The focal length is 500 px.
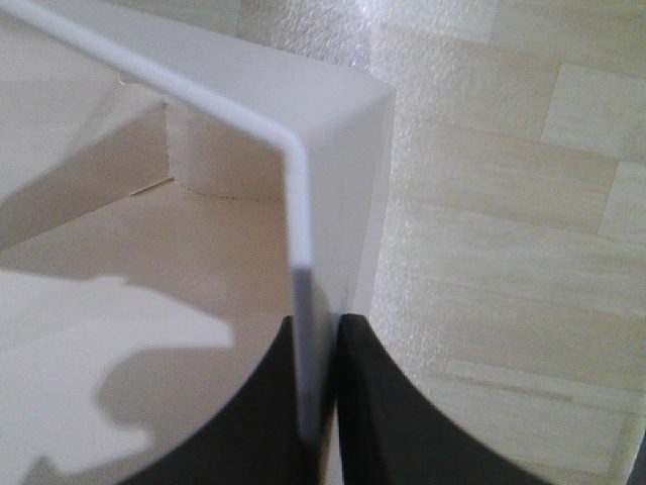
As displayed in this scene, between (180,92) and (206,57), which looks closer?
(180,92)

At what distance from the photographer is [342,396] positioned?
0.10 m

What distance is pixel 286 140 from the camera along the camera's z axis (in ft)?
0.24

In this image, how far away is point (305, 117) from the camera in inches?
3.35

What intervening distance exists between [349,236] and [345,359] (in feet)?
0.17

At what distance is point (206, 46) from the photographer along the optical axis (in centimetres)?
13.7

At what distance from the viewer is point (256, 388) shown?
0.08m

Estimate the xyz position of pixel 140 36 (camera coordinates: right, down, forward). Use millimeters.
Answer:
(-35, -36, 96)

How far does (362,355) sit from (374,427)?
2.2 cm

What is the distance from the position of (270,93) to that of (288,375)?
2.04 inches

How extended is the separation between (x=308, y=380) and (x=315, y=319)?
25mm

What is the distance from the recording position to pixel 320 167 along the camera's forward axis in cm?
8.1

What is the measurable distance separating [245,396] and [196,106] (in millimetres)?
47

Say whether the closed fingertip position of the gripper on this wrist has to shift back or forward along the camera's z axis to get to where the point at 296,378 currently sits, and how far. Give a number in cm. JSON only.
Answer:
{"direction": "back", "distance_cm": 3.4}

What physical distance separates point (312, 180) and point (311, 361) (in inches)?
1.38

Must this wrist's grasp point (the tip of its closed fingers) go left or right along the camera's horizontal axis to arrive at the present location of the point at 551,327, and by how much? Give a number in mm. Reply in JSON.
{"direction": "right", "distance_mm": 348}

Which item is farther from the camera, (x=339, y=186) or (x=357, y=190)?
(x=357, y=190)

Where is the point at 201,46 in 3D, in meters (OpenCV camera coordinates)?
(-0.031, -0.047, 0.130)

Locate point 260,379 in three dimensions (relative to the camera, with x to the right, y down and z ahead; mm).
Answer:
(-11, 26, 87)

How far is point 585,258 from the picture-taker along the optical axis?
748mm

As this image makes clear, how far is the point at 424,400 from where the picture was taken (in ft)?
0.26

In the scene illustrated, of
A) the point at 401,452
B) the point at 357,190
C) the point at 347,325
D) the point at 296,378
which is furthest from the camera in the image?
the point at 357,190

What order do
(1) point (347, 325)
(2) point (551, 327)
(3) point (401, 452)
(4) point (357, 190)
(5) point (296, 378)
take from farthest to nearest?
1. (2) point (551, 327)
2. (4) point (357, 190)
3. (1) point (347, 325)
4. (5) point (296, 378)
5. (3) point (401, 452)

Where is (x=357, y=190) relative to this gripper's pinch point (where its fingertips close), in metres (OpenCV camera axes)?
(0.011, -0.041, 0.027)

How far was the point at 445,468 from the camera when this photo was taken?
0.06 m

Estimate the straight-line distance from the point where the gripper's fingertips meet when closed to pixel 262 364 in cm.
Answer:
3.1
